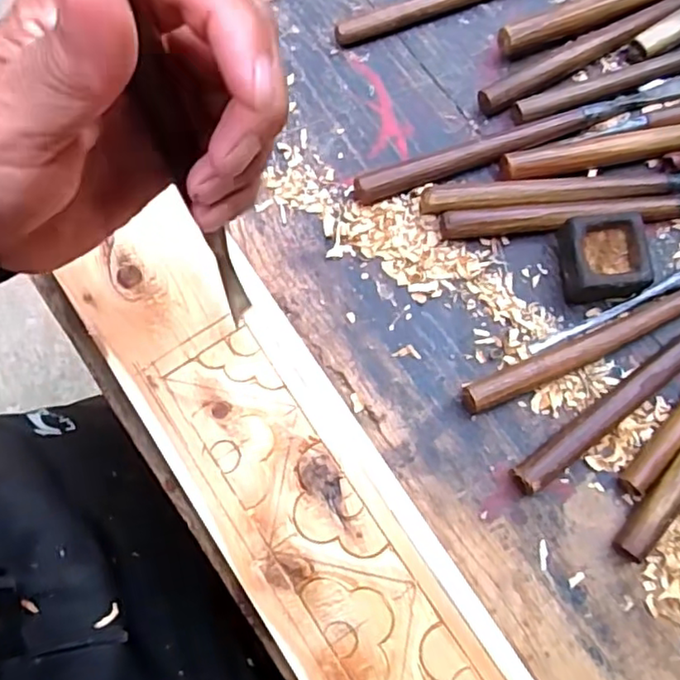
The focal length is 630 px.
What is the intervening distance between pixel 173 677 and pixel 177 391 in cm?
21.9

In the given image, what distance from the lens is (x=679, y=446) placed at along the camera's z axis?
1.171 feet

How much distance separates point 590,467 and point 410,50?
0.990ft

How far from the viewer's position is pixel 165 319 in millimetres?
362

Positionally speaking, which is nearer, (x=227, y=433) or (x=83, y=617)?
(x=227, y=433)

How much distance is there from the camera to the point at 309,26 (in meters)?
0.446

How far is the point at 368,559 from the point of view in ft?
1.079

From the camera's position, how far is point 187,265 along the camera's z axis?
36.8 cm

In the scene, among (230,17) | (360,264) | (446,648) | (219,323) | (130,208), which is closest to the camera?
(230,17)

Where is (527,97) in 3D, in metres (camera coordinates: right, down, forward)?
(0.123, -0.160, 0.415)

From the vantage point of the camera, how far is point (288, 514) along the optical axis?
33.5 cm

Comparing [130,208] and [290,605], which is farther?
[290,605]

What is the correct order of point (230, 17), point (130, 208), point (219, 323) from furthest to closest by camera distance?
point (219, 323), point (130, 208), point (230, 17)

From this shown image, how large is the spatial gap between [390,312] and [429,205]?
0.236ft

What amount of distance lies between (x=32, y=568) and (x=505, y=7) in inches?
19.54

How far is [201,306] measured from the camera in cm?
36.2

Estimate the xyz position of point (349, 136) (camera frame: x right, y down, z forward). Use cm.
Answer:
(0.6, -13.7, 42.3)

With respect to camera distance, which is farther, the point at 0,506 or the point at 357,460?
the point at 0,506

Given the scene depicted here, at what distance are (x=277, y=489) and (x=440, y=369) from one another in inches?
4.81

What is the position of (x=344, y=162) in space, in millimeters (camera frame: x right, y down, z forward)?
(3, -118, 420)

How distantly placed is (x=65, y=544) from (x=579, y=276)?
37.7 centimetres

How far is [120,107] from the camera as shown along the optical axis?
0.701 feet

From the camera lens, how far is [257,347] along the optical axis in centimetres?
35.7
